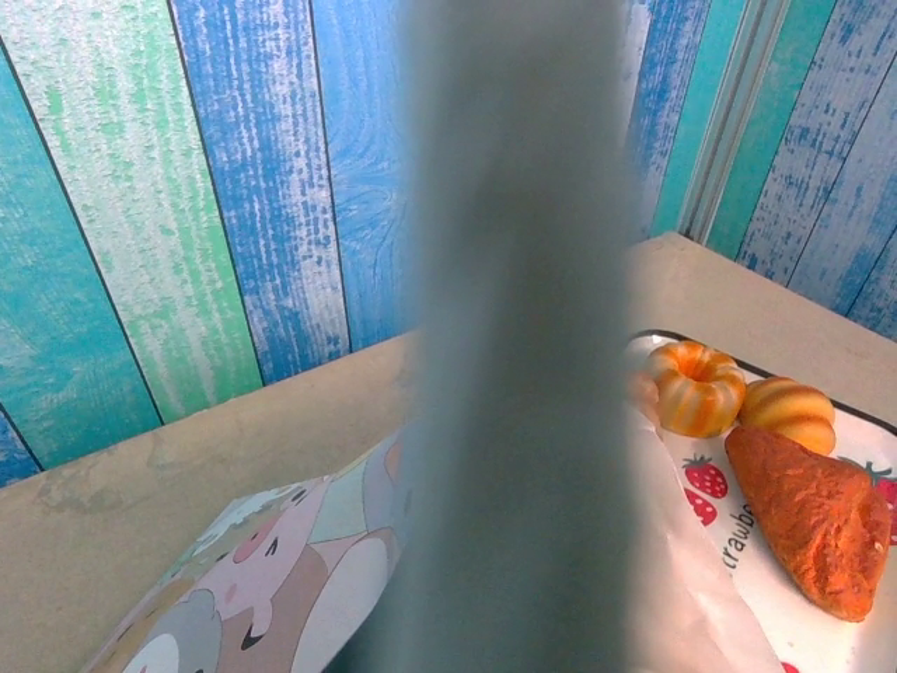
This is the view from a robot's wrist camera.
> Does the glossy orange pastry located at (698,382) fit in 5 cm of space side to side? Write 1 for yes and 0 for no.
0
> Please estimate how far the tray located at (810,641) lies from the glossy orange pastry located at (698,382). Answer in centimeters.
21.5 cm
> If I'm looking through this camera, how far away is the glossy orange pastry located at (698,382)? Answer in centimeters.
49.6 cm
